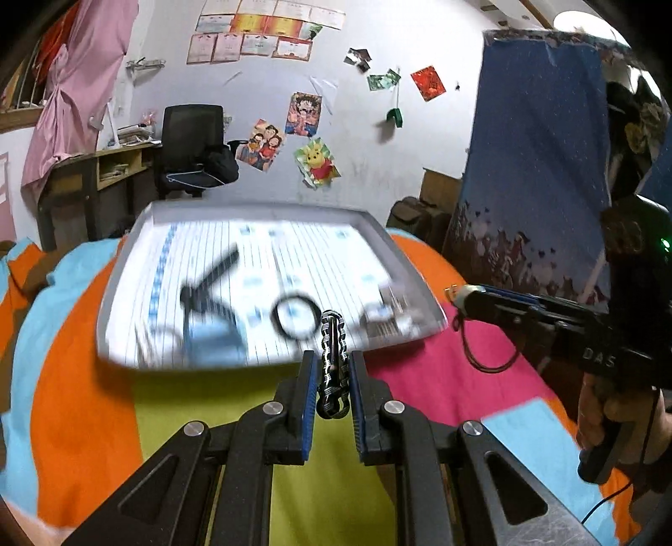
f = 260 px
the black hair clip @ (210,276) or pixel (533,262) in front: The black hair clip @ (210,276)
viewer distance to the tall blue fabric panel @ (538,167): 0.642 m
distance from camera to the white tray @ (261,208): 0.366 m
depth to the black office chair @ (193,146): 1.330 m
